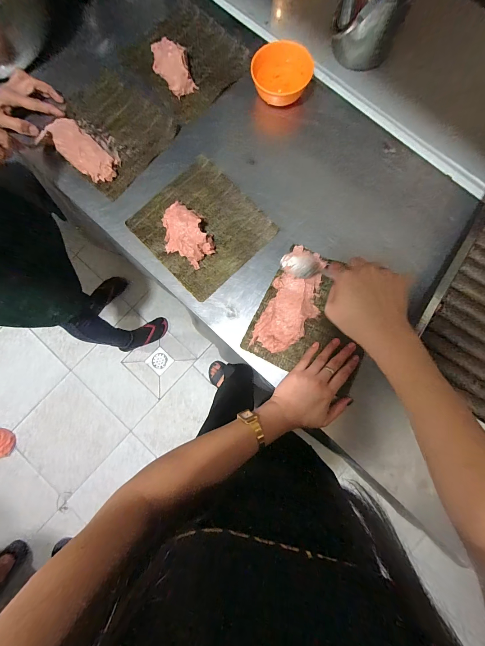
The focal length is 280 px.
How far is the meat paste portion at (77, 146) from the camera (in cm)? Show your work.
Endpoints: (49, 124), (112, 180)
Physical span ≈ 15.2 cm
Span in pixels = √((112 − 49)² + (180 − 124)²) = 84 px
Distance = focal length × physical span / span in pixels = 280 × 15.2 / 84 = 50.7 cm
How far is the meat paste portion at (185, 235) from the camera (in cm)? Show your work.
Endpoints: (166, 209), (213, 254)
Physical span ≈ 11.1 cm
Span in pixels = √((213 − 166)² + (254 − 209)²) = 65 px
Distance = focal length × physical span / span in pixels = 280 × 11.1 / 65 = 47.8 cm
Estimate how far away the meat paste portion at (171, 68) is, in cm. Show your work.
Endpoints: (162, 37), (181, 97)
Physical span ≈ 11.9 cm
Span in pixels = √((181 − 162)² + (97 − 37)²) = 63 px
Distance = focal length × physical span / span in pixels = 280 × 11.9 / 63 = 52.9 cm
